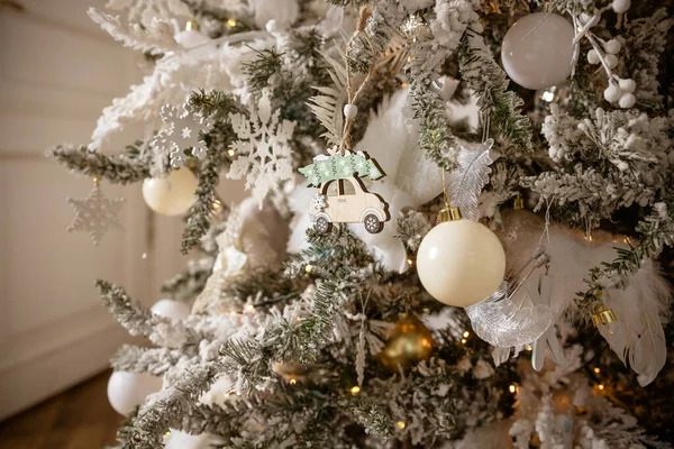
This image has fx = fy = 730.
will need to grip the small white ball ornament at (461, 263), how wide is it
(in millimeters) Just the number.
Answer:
61
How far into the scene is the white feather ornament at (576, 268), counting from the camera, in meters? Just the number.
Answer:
0.592
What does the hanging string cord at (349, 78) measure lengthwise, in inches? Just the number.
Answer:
4.5
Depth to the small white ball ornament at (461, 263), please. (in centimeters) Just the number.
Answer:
49.7
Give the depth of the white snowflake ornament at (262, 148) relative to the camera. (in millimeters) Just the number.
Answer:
622
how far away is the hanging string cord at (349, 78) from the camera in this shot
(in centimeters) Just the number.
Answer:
56.1
